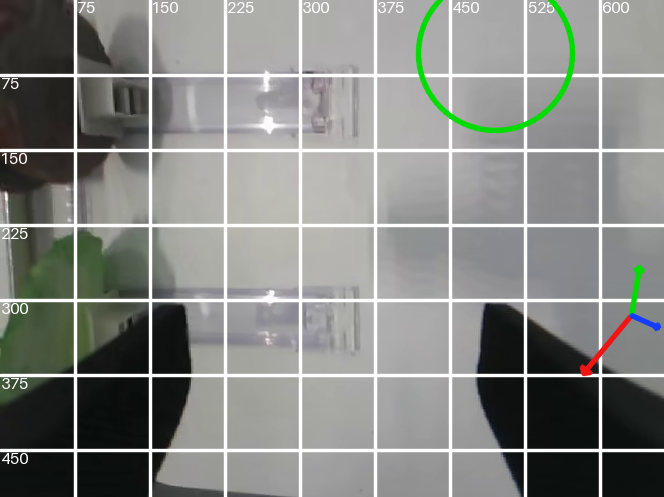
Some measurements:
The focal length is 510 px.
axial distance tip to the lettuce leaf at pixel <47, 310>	11 cm
